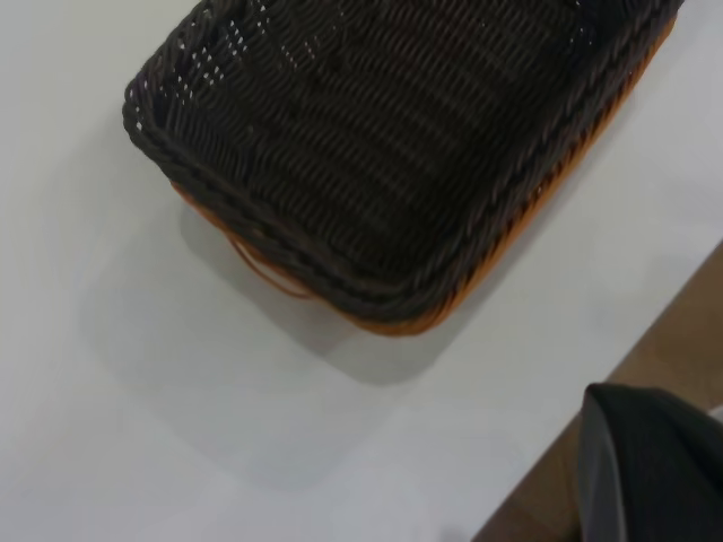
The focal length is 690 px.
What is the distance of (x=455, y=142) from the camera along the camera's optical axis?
446 millimetres

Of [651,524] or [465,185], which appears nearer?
[651,524]

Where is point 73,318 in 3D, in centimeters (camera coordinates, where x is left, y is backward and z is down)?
(19.4, -46.0, 2.6)

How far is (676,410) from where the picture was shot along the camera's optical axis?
0.374 ft

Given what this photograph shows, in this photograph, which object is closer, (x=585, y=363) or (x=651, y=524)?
(x=651, y=524)

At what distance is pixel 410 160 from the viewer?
44.3 centimetres

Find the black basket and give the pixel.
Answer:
(372, 136)

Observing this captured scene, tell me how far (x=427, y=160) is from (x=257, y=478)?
0.23 m

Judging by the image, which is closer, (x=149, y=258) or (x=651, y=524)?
(x=651, y=524)

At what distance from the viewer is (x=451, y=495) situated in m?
0.42

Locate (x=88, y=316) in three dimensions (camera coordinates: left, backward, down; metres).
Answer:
(0.185, -0.460, 0.025)

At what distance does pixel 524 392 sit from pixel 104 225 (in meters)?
0.30

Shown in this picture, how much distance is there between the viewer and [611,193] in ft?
1.58

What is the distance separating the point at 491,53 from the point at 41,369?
0.36 m

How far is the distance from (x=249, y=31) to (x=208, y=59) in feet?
0.12

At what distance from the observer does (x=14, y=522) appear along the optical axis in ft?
1.37

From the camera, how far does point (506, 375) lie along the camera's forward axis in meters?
0.44

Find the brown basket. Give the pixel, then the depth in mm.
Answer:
(394, 326), 338 mm

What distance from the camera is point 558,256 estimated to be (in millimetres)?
468
